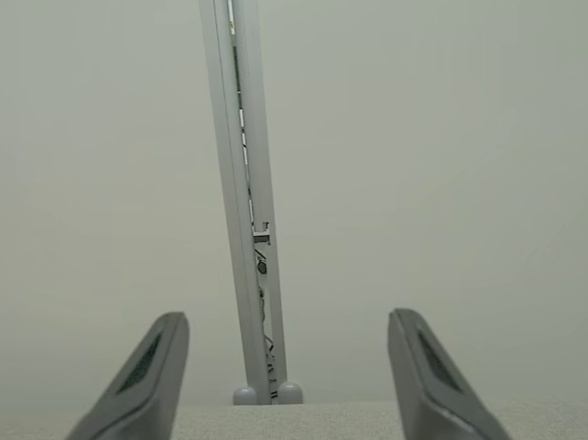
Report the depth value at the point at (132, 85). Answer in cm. Roughly 68.1 centimeters.
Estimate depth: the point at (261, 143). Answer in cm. Estimated at 69.8 centimeters.
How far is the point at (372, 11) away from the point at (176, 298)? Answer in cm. 48.8 centimeters
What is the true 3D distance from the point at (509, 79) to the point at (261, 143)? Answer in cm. My estimate is 34.1 centimeters.
